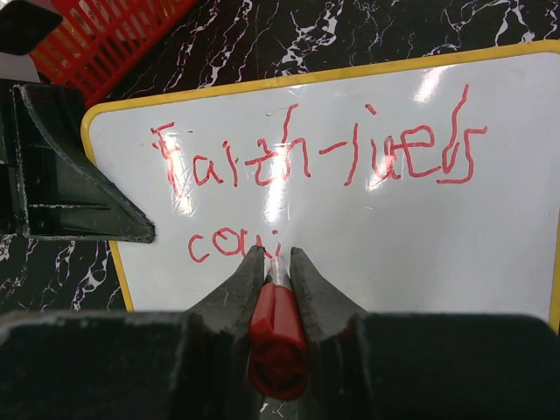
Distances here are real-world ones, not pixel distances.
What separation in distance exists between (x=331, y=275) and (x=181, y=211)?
0.363 ft

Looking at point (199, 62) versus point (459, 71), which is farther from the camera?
point (199, 62)

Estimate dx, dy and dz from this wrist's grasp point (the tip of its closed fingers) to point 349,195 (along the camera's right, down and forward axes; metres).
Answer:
(0.043, -0.031, 0.066)

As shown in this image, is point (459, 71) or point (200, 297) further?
point (200, 297)

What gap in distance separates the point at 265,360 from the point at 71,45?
47.4 centimetres

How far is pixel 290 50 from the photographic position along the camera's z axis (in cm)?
43.6

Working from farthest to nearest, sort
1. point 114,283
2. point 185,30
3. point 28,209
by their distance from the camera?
point 185,30, point 114,283, point 28,209

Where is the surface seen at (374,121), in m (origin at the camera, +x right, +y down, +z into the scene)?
(0.053, -0.054, 0.201)

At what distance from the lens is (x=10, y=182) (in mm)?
216

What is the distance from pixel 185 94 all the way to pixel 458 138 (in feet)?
0.547

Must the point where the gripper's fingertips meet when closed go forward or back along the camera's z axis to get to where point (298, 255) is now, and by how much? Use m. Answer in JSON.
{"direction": "back", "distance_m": 0.018}

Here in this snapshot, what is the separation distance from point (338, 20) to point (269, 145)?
31.7 centimetres

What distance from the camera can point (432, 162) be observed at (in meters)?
0.203

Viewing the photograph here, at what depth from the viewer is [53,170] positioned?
22.7cm

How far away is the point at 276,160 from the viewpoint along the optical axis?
216 mm

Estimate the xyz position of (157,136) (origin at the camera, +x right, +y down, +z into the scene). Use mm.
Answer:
(-83, -51, 224)

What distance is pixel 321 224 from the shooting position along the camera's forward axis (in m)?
0.222

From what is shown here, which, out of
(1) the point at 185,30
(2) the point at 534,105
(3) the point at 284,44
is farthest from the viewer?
(1) the point at 185,30

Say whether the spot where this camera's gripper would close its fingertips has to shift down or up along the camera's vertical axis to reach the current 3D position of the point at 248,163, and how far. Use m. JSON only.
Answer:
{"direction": "up", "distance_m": 0.052}

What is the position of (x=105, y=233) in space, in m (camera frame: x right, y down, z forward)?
(-0.125, 0.014, 0.240)

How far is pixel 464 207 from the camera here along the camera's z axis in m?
0.208

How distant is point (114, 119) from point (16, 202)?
0.083m

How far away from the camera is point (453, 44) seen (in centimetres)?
38.4

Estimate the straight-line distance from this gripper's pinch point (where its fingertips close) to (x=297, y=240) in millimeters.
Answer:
79

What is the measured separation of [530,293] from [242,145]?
207mm

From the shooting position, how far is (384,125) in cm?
20.1
